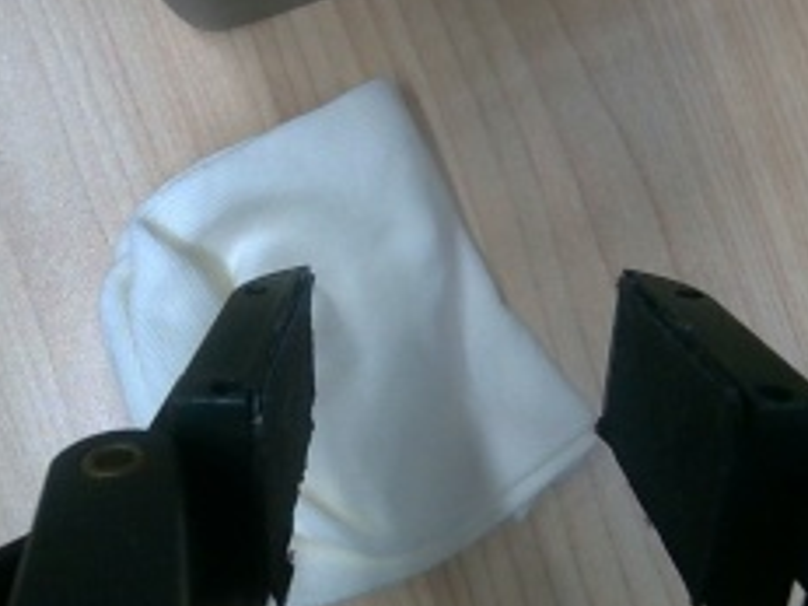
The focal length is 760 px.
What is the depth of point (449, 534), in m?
0.162
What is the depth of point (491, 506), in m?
0.165
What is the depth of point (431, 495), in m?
0.161
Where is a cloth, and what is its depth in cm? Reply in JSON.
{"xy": [452, 415], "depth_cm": 16.2}
